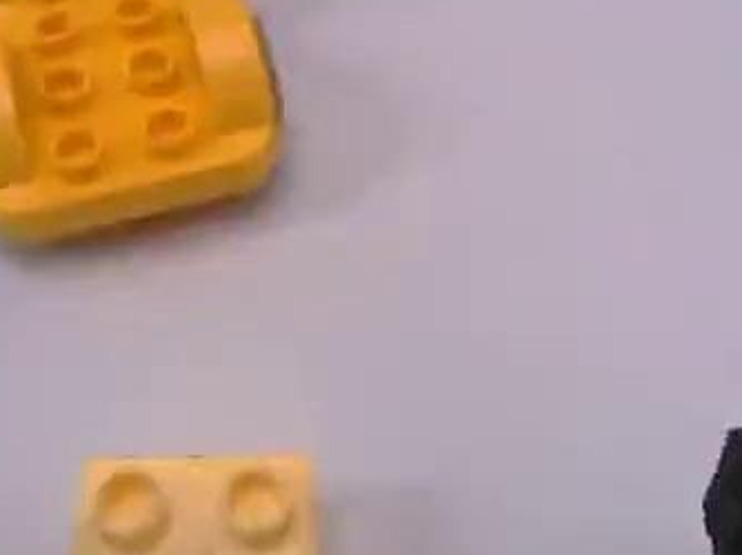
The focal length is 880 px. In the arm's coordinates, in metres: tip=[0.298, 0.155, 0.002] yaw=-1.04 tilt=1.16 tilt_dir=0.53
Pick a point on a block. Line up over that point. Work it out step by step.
Block: at (192, 547)
Spot straight below the gripper: (302, 546)
Gap right in the picture ≈ -0.014 m
Gap up in the picture ≈ 0.000 m
Picture right, in the arm's axes = (cos(yaw), sin(yaw)) = (cos(-1.04), sin(-1.04)) = (0.506, -0.862)
Picture up, in the arm's axes = (-sin(yaw), cos(yaw)) = (0.862, 0.506)
Move = gap right * picture right + gap up * picture up = -0.014 * (0.506, -0.862) + 0.000 * (0.862, 0.506) = (-0.007, 0.012) m
Goal = tip + move = (0.298, 0.155) + (-0.007, 0.012) = (0.291, 0.167) m
Length of the move = sqrt((-0.007)^2 + 0.012^2) = 0.014 m
Lined up before the move (within 0.02 m)? 0.014 < 0.02, so yes
